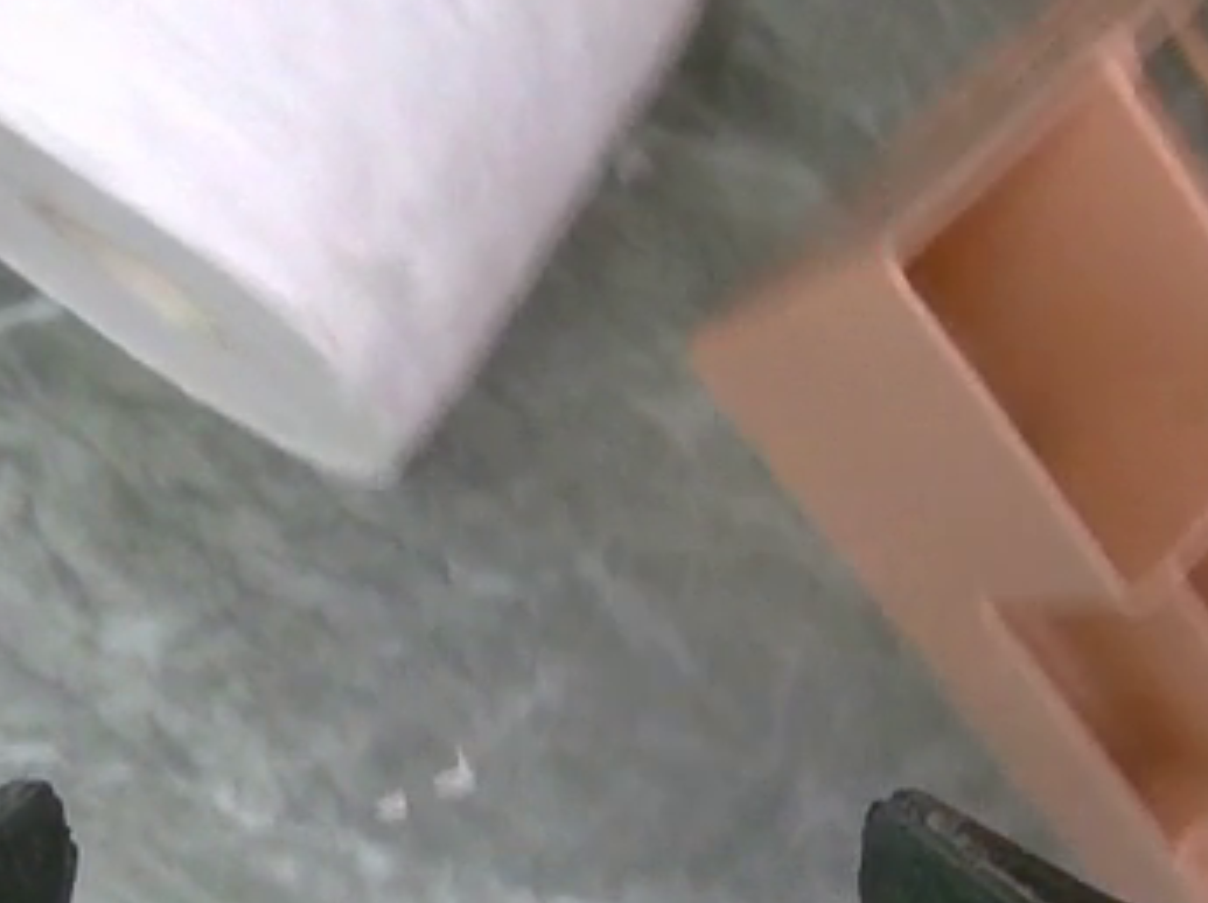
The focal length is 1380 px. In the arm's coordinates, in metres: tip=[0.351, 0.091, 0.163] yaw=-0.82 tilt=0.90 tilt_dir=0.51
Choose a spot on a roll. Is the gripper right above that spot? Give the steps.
Roll: pixel (274, 89)
Spot straight below the gripper: (290, 711)
Gap right in the picture ≈ -0.017 m
Gap up in the picture ≈ 0.093 m
Picture right, in the arm's axes = (cos(yaw), sin(yaw)) = (cos(-0.82), sin(-0.82)) = (0.682, -0.731)
Picture up, in the arm's axes = (-sin(yaw), cos(yaw)) = (0.731, 0.682)
Move = gap right × picture right + gap up × picture up = -0.017 × (0.682, -0.731) + 0.093 × (0.731, 0.682) = (0.056, 0.076) m
New position = tip + move = (0.351, 0.091) + (0.056, 0.076) = (0.407, 0.167) m
Length of the move = √(0.056² + 0.076²) = 0.094 m
Lined up (within 0.02 m)? 0.094 ≥ 0.02, so no
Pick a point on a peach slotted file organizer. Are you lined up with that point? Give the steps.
Peach slotted file organizer: pixel (1055, 379)
Spot straight below the gripper: (290, 711)
Gap right in the picture ≈ 0.164 m
Gap up in the picture ≈ 0.075 m
Picture right, in the arm's axes = (cos(yaw), sin(yaw)) = (cos(-0.82), sin(-0.82)) = (0.682, -0.731)
Picture up, in the arm's axes = (-sin(yaw), cos(yaw)) = (0.731, 0.682)
Move = gap right × picture right + gap up × picture up = 0.164 × (0.682, -0.731) + 0.075 × (0.731, 0.682) = (0.167, -0.069) m
New position = tip + move = (0.351, 0.091) + (0.167, -0.069) = (0.518, 0.022) m
Length of the move = √(0.167² + (-0.069)²) = 0.181 m
Lined up (within 0.02 m)? 0.181 ≥ 0.02, so no
